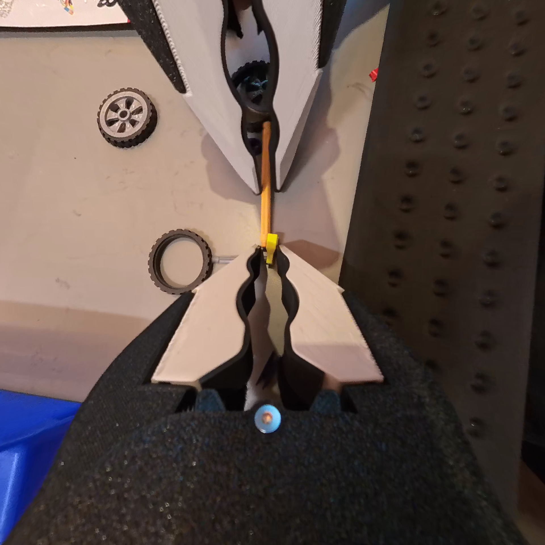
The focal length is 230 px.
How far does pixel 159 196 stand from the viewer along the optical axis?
170 mm

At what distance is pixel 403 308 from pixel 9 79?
0.359 meters

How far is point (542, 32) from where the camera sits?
0.136 m

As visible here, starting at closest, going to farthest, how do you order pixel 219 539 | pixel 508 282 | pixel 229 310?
pixel 219 539
pixel 229 310
pixel 508 282

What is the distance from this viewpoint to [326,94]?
6.59 inches

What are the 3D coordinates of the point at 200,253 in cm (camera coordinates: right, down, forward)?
(-5.0, -1.3, 16.1)

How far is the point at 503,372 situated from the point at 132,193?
254 mm

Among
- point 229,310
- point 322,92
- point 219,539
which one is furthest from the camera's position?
point 322,92

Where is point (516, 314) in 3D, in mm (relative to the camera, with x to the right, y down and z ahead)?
(126, 22, 118)

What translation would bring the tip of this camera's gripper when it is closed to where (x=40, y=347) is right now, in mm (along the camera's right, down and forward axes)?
(-165, 69, 11)

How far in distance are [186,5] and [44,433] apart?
0.632 feet

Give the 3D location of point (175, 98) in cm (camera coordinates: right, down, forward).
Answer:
(-7.6, -13.6, 17.9)

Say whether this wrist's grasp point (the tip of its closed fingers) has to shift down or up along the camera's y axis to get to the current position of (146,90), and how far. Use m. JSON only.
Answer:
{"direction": "up", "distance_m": 0.130}

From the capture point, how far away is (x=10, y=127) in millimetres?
191

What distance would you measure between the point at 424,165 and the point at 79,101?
0.868 feet

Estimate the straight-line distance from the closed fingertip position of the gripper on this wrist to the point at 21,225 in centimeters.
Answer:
19.8

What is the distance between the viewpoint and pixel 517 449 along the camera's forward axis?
0.363 ft

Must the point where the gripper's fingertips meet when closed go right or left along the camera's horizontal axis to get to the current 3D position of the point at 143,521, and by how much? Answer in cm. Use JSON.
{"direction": "left", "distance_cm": 2.2}

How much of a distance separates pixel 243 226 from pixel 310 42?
9.8 cm

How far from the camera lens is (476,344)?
118 millimetres

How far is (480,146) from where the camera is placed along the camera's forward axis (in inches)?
5.17

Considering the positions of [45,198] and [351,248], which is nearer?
[351,248]

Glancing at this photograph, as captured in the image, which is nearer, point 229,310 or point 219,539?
point 219,539

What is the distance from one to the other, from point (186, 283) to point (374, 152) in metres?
0.150

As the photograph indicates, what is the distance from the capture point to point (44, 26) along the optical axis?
7.65 inches

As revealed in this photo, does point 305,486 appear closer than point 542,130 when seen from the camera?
Yes

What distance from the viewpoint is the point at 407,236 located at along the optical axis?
0.425 feet
